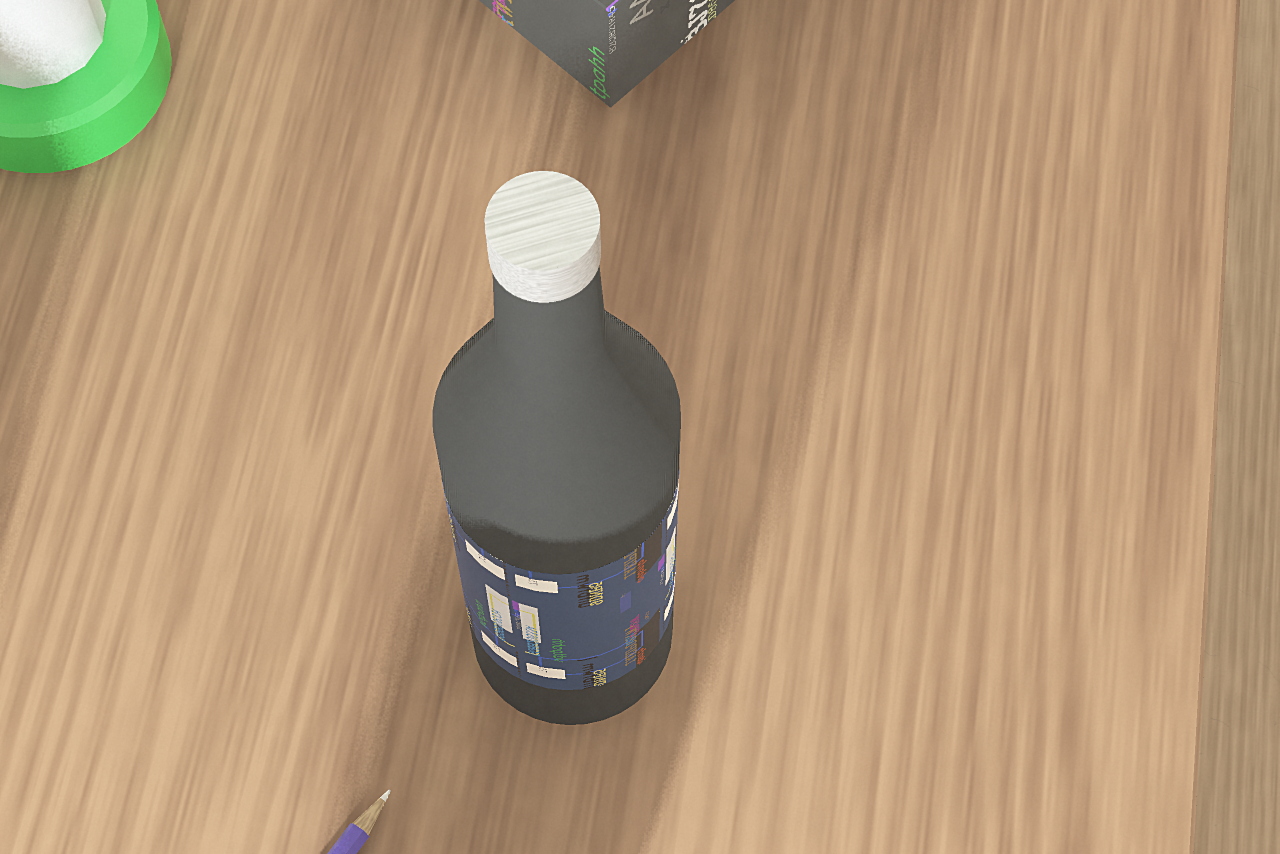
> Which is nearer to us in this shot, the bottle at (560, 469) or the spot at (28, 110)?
bottle at (560, 469)
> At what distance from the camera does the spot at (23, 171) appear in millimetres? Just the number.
938
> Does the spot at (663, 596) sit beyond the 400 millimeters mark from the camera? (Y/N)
Y
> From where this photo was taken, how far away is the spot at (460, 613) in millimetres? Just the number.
859
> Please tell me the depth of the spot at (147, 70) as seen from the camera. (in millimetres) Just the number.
930
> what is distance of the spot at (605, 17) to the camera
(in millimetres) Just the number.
902
